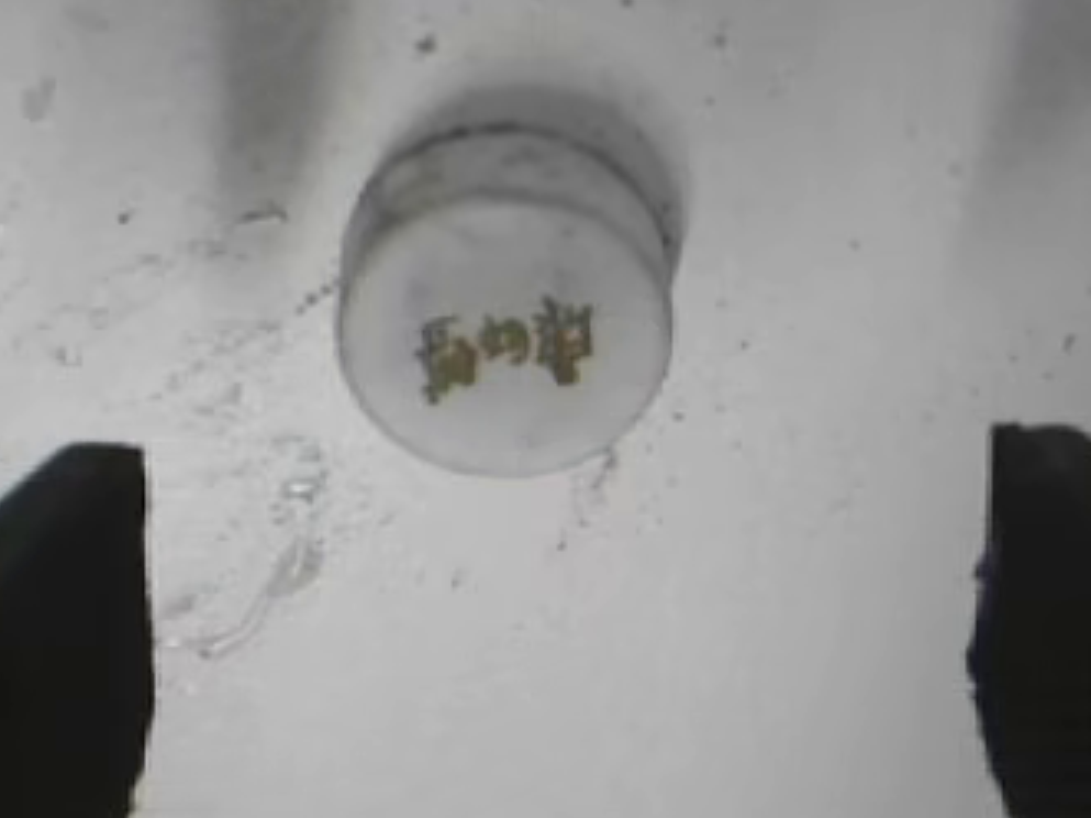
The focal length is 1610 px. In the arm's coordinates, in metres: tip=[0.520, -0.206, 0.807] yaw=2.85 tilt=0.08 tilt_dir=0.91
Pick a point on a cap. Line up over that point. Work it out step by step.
Cap: pixel (509, 338)
Where the gripper would land: (578, 409)
Error right in the image: about -0.005 m
Error up in the image: about 0.008 m
Image right, in the arm's axes = (cos(yaw), sin(yaw)) = (cos(2.85), sin(2.85)) = (-0.958, 0.287)
Image up, in the arm's axes = (-sin(yaw), cos(yaw)) = (-0.287, -0.958)
Move = error right * image right + error up * image up = -0.005 * (-0.958, 0.287) + 0.008 * (-0.287, -0.958) = (0.002, -0.009) m
Target = tip + move = (0.520, -0.206) + (0.002, -0.009) = (0.522, -0.215) m
Length of the move = sqrt(0.002^2 + (-0.009)^2) = 0.009 m
Lined up already (within 0.02 m)? 0.009 < 0.02, so yes
